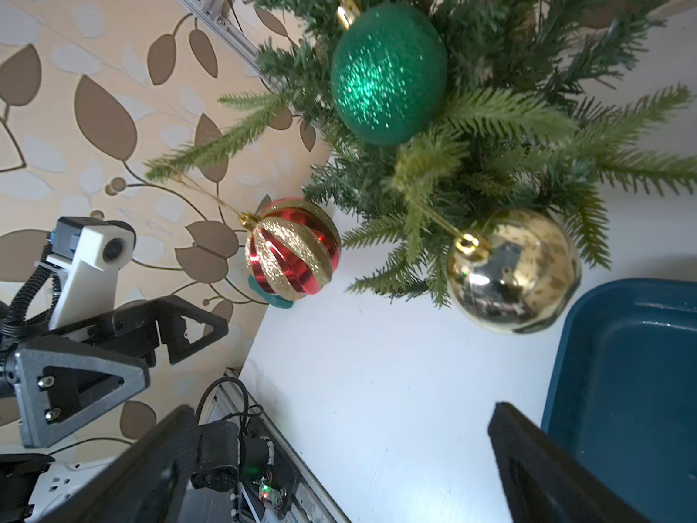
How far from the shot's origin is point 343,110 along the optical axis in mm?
146

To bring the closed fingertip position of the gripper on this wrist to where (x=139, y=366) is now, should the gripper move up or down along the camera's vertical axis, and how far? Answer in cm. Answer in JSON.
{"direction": "down", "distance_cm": 2.1}

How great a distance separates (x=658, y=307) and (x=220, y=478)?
58.1cm

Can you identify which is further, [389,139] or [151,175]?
[151,175]

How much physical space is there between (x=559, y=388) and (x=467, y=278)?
0.671 feet

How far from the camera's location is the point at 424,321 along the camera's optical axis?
17.59 inches

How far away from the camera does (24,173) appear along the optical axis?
524 mm

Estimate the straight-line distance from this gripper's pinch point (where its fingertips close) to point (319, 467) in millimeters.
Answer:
463

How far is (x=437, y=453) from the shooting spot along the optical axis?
0.37 metres

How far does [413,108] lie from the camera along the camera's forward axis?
139 mm

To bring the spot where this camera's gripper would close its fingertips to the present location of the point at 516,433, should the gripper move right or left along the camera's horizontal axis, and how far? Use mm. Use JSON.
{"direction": "right", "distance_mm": 49}

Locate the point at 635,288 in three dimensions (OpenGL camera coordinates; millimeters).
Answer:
(241, -21, -258)

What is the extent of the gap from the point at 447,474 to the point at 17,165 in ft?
2.80

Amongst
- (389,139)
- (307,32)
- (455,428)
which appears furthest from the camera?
(455,428)

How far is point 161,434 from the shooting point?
7.8 centimetres

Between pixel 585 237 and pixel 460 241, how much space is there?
10.6cm

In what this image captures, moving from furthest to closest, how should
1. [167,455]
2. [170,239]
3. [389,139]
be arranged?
[170,239] → [389,139] → [167,455]

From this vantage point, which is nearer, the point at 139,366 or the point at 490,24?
the point at 490,24

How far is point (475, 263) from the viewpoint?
137 mm

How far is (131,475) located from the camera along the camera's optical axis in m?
0.06

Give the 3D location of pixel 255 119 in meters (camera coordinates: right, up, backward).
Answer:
(-0.066, 0.093, -0.201)

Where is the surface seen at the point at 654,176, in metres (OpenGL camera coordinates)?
(0.164, 0.043, -0.163)

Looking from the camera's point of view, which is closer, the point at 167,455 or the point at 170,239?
the point at 167,455

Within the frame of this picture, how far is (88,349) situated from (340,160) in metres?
0.23

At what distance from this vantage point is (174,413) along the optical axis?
87 mm

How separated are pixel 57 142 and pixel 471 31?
762 millimetres

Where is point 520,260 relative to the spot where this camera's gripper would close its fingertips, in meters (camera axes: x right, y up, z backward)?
(0.077, 0.050, -0.034)
